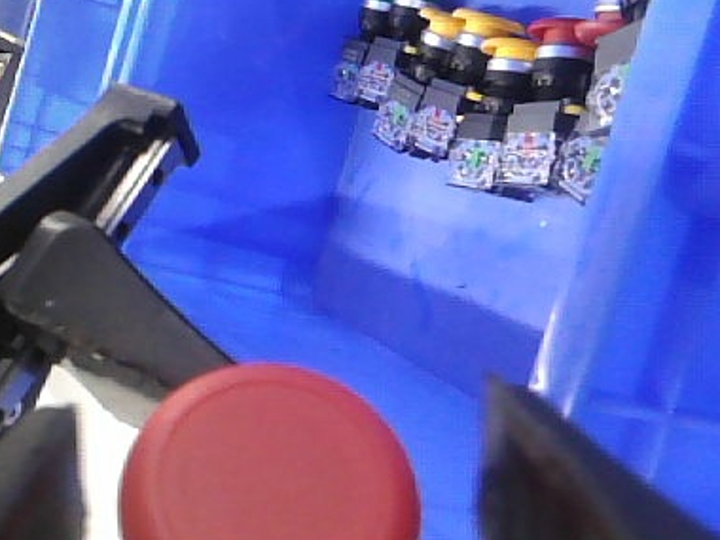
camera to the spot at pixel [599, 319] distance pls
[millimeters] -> 182 millimeters
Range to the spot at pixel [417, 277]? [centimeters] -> 46.5 centimeters
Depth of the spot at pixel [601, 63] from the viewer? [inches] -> 12.9 inches
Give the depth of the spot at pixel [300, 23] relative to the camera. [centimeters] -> 52.3 centimeters
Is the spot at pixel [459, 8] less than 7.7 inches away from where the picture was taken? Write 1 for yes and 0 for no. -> 0
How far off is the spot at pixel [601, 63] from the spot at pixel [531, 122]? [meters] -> 0.061 meters
